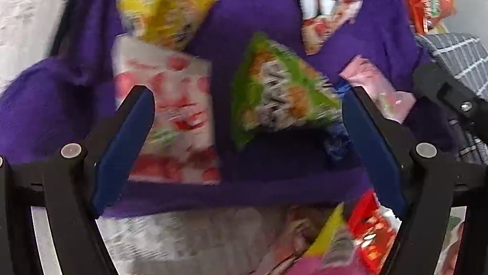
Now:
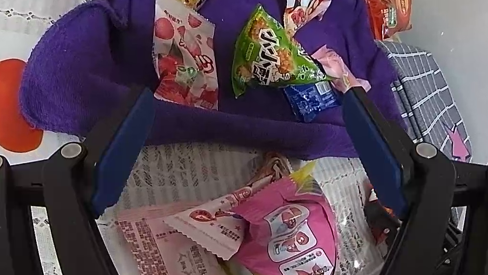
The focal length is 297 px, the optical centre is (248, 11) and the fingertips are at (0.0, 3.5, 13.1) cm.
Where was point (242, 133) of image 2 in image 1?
[247, 198]
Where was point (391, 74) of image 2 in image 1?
[436, 78]
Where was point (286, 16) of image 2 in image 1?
[306, 29]
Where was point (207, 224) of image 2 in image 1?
out of view
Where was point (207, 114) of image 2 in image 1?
[195, 186]
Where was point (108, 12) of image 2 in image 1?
[58, 74]
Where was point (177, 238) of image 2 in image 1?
out of view
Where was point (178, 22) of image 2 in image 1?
[153, 69]
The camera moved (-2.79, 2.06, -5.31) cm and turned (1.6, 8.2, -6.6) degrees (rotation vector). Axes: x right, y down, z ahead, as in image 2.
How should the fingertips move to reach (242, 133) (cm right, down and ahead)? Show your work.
Match in image 1: (247, 198)
Lens distortion: too large to triangulate
Depth by eye ~ 17.1 cm
Right of the camera ~ -0.4 cm
Down from the camera ~ 7.5 cm
From the fingertips = (right, down, depth) - fingertips = (-0.4, 7.5, 17.1) - (0.0, 3.5, 13.1) = (-0.4, 4.0, 4.0) cm
Between the fingers? no
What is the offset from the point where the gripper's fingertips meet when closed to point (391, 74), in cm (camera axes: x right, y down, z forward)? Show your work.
Match in image 1: (436, 78)
Lens distortion: too large to triangulate
Depth by eye ~ 31.5 cm
Right of the camera ~ 16.8 cm
Down from the camera ~ 7.4 cm
From the fingertips = (right, down, depth) - fingertips = (16.8, 7.4, 31.5) - (0.0, 3.5, 13.1) = (16.8, 3.9, 18.4) cm
Between the fingers? no
